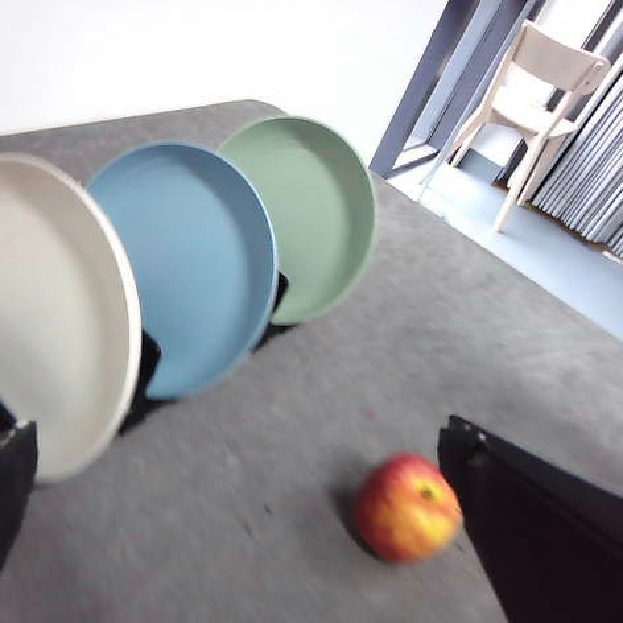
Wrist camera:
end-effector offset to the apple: Right: 11.8 cm; down: 20.5 cm; forward: 24.1 cm.
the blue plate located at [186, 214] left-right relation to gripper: Left.
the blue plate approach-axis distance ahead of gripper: 37.1 cm.
